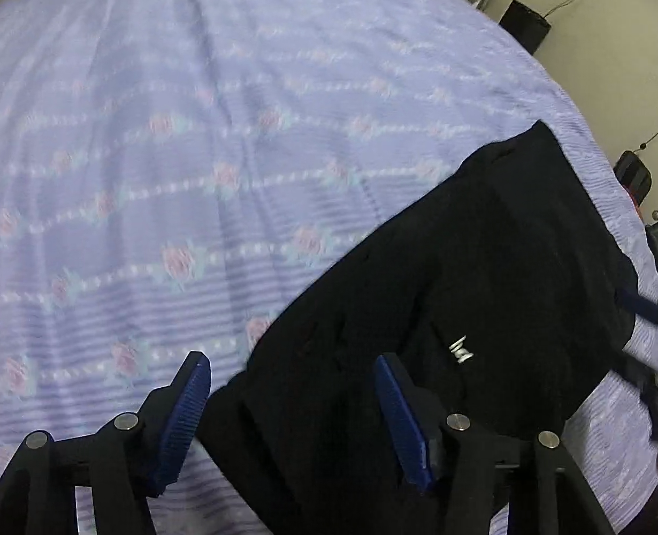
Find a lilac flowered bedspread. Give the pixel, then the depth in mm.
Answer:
[136,151], 194 mm

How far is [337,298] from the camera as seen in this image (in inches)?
7.48

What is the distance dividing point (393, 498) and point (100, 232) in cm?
23.8

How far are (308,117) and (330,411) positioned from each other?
0.217m

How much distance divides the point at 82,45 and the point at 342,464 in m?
0.455

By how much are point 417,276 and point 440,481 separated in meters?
0.154

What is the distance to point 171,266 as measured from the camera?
0.179 meters

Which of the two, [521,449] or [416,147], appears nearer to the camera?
[521,449]

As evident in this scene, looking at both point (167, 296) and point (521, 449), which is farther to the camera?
point (167, 296)

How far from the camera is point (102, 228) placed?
172 millimetres

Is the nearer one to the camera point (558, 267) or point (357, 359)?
point (357, 359)

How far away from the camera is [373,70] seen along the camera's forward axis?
30.5 centimetres

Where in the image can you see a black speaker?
(524, 25)

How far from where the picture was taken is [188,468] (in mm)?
144

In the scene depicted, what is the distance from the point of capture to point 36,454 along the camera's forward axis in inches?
1.82

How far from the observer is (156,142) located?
0.660 ft

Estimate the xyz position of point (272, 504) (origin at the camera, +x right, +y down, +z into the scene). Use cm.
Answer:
(-2.7, 12.8, 14.3)

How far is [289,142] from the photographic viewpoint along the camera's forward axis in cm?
23.4

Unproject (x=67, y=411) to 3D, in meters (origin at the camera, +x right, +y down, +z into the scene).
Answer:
(-0.147, 0.083, 0.131)
